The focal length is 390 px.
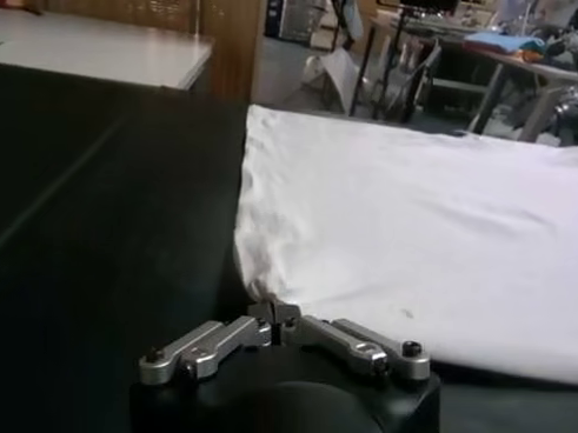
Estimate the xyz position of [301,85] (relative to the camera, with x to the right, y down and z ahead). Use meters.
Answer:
(0.122, -1.327, 3.944)

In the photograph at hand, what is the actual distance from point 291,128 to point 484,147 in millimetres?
306

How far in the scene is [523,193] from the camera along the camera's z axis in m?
0.50

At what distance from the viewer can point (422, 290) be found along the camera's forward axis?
1.038 ft

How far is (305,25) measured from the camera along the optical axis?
5.80 metres

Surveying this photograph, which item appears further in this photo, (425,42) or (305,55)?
(305,55)

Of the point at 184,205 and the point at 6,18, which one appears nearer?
the point at 184,205

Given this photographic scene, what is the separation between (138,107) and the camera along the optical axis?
0.55 metres

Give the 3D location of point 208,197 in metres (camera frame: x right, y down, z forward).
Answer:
(-0.082, -0.020, 0.387)

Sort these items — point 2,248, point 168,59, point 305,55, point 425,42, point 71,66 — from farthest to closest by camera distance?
point 305,55
point 425,42
point 168,59
point 71,66
point 2,248

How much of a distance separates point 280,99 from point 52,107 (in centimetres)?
310.0

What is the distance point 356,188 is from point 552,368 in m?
0.23

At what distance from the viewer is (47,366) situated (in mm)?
210

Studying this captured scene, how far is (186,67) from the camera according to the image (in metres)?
0.80

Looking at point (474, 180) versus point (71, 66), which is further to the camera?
point (71, 66)

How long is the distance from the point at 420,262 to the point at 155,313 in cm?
22.5

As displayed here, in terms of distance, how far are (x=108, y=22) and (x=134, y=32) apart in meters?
0.12

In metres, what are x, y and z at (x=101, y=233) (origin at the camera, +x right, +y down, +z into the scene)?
(-0.157, 0.014, 0.312)

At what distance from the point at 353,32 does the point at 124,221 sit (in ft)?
12.43

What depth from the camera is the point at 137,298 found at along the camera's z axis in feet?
0.86

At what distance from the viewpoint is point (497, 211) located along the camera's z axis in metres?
0.45

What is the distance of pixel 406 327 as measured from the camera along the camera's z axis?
0.942 feet

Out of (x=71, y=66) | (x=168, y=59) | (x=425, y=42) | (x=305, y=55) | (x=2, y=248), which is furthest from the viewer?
(x=305, y=55)
